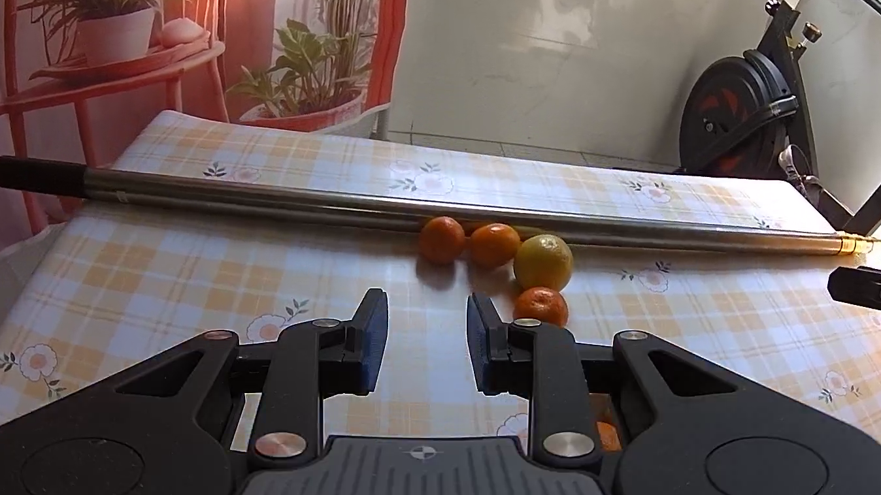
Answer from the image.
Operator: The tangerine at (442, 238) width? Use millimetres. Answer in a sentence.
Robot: The physical width of the tangerine at (442, 238) comes out to 35 mm.
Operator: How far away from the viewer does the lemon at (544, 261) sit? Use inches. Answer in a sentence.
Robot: The lemon at (544, 261) has a depth from the camera of 13.9 in.
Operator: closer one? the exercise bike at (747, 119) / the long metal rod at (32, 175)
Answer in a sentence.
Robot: Of the exercise bike at (747, 119) and the long metal rod at (32, 175), the shallower in depth is the long metal rod.
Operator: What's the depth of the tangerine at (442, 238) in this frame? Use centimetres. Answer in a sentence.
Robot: From the lens, the tangerine at (442, 238) is about 37.4 cm away.
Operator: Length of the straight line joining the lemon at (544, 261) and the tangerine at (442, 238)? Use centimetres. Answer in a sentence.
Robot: The distance from the lemon at (544, 261) to the tangerine at (442, 238) is 8.0 cm.
